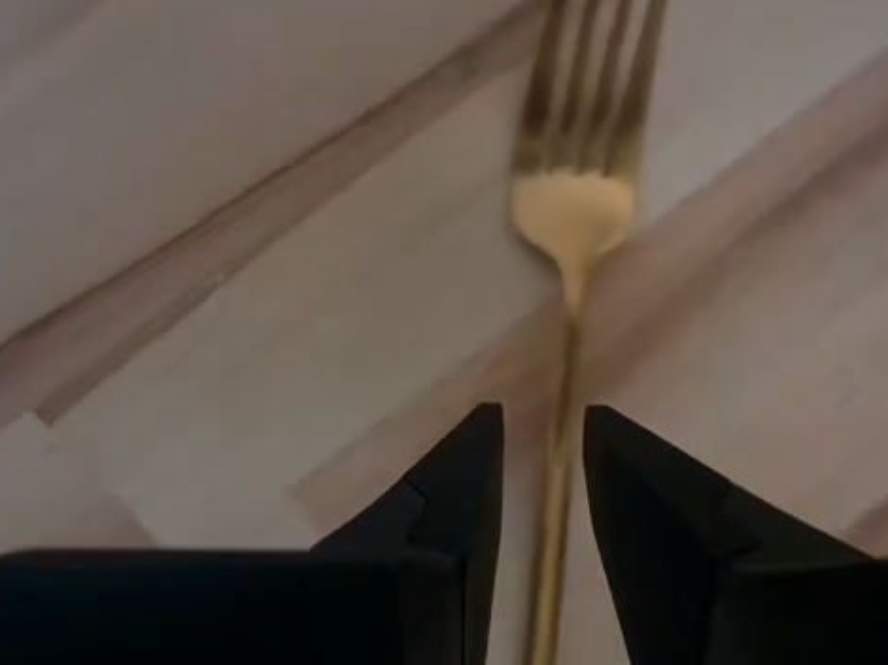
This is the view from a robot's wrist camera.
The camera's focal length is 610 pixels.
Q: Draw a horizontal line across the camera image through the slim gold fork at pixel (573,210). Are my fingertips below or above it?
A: The fingertips appear below the slim gold fork at pixel (573,210) in the camera image.
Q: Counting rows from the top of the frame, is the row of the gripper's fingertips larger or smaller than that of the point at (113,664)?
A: The row number is smaller for the gripper's fingertips.
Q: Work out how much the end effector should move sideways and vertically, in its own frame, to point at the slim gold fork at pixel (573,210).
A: The sideways and vertical offset from the gripper's axis to the slim gold fork at pixel (573,210) is 0.6 cm right and 3.5 cm up.
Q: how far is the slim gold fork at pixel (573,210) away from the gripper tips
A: About 4.8 cm from the slim gold fork at pixel (573,210).
